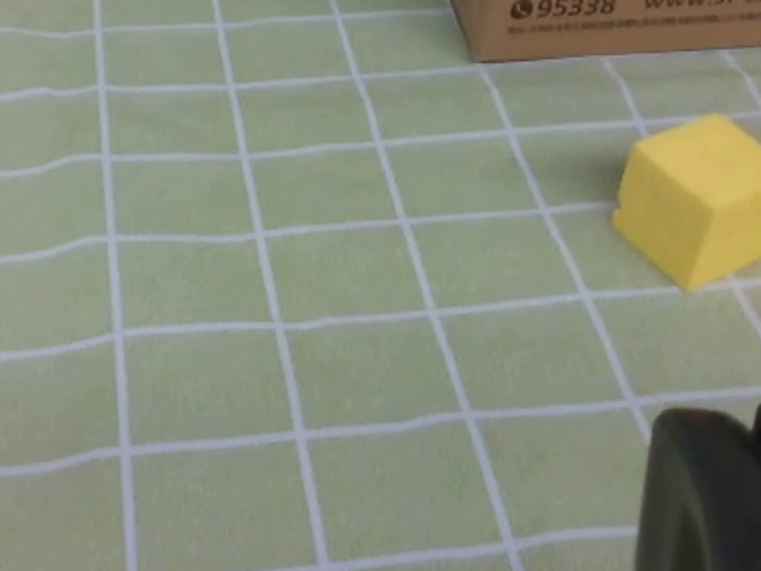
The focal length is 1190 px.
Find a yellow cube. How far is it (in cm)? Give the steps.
Position in the image: (706, 200)
Edges: (651, 262), (750, 136)
Span in pixels = sqrt((750 - 651)**2 + (262 - 136)**2) = 160 px
Actual span ~ 5.0 cm
Depth = focal length * actual span / span in pixels = 1190 * 5.0 / 160 = 37.2 cm
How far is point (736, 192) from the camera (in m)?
0.360
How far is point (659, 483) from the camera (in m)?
0.109
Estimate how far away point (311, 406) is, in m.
0.343
